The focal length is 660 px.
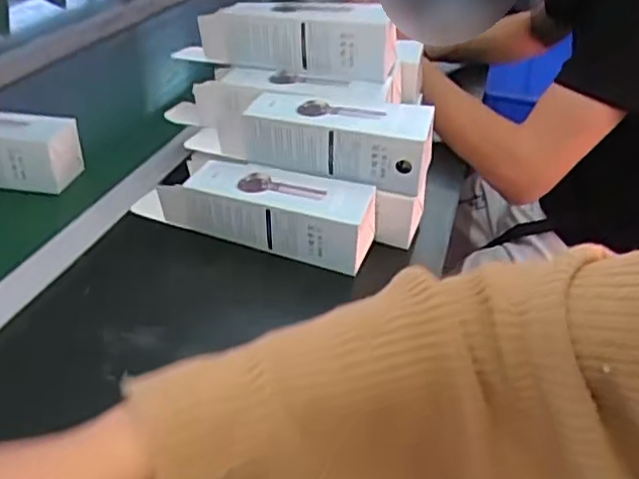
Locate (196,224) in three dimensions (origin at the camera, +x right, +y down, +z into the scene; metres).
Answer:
(-0.114, -0.014, 0.609)

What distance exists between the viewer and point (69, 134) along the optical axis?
26.05 inches

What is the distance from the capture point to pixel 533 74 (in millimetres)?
1132

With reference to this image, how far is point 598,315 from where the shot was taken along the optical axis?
30.0cm

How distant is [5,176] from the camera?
0.664 metres

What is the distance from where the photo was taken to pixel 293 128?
0.574m

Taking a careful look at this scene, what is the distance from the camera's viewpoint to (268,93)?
2.068ft

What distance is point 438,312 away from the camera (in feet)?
1.139

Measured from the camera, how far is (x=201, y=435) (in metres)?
0.296

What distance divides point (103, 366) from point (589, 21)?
0.740 meters

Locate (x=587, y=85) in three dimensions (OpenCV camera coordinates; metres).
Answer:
(0.309, -0.177, 0.756)

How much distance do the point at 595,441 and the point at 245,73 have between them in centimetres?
47.4

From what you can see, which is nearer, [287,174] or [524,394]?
[524,394]

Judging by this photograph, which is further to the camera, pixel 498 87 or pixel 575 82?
pixel 498 87

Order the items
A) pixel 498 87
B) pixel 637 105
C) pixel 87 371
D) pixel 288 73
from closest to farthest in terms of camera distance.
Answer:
pixel 87 371
pixel 288 73
pixel 637 105
pixel 498 87

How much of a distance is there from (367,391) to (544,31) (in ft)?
3.545

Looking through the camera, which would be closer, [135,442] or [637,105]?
[135,442]

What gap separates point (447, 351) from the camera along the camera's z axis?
1.111ft

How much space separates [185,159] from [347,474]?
392 mm

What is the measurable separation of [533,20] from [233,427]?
1090mm

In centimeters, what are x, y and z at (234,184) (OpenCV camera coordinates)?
(-7.5, -4.8, 57.8)

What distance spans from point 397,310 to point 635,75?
1.827 feet

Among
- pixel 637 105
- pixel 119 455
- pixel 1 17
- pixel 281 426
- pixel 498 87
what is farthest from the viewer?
pixel 1 17
